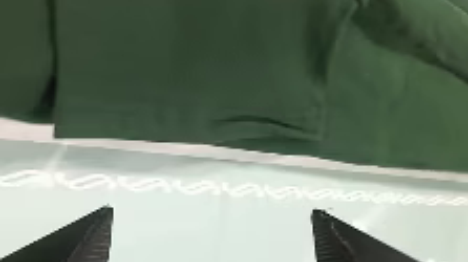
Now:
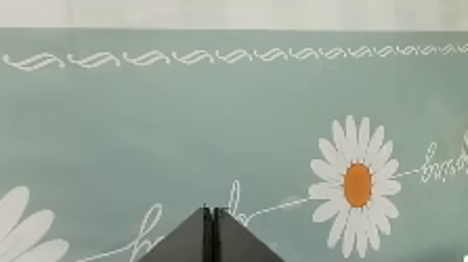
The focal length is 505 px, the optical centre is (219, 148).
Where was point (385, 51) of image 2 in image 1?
out of view
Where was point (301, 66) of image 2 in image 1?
[402, 210]
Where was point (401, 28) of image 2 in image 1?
out of view
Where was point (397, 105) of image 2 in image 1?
out of view
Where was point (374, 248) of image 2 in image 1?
out of view
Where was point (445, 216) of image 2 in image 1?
out of view
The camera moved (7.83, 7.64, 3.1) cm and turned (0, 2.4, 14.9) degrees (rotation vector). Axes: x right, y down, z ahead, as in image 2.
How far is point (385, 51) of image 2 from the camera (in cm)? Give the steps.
In image 1: out of view, so can't triangulate
Depth by eye ≈ 45.2 cm
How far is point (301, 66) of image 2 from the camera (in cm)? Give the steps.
In image 1: (402, 210)
Lens distortion: small
Without the rotation = (402, 210) rotated by (0, -2.4, -14.9) degrees = (388, 163)
Shift in y = 163 - 66 = 97 px
Pixels from centre = 163 - 148 = 15 px
Depth = (focal length · move down - pixels from centre · move ahead) / shift = (505 · 7.64 - 15 · 3.1) / 97 = (3858.2 - 46.5) / 97 = 3811.7 / 97 = 39.3 cm
